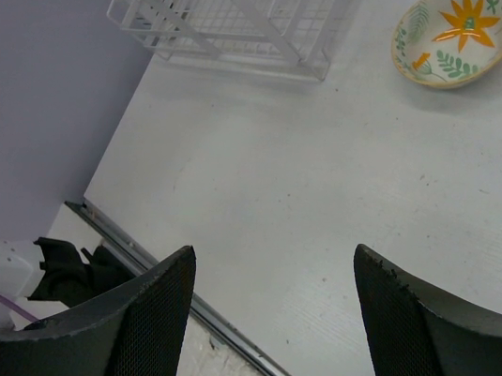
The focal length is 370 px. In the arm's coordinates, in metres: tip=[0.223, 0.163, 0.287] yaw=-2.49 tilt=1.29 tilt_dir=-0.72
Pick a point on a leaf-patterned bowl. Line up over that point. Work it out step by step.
Leaf-patterned bowl: at (457, 32)
Spot straight below the gripper: (429, 296)
Offset right in the image: about 0.073 m
Offset up in the image: about 0.282 m
Image right, in the arm's axes = (cos(yaw), sin(yaw)) = (cos(-2.49), sin(-2.49)) = (-0.795, -0.606)
Image up, in the arm's axes = (-sin(yaw), cos(yaw)) = (0.606, -0.795)
Move = offset right * image right + offset up * image up = 0.073 * (-0.795, -0.606) + 0.282 * (0.606, -0.795) = (0.113, -0.268) m
Target = tip + move = (0.223, 0.163) + (0.113, -0.268) = (0.336, -0.105) m
Length of the move = sqrt(0.113^2 + (-0.268)^2) = 0.291 m
Already lined up (within 0.02 m)? 0.291 >= 0.02, so no
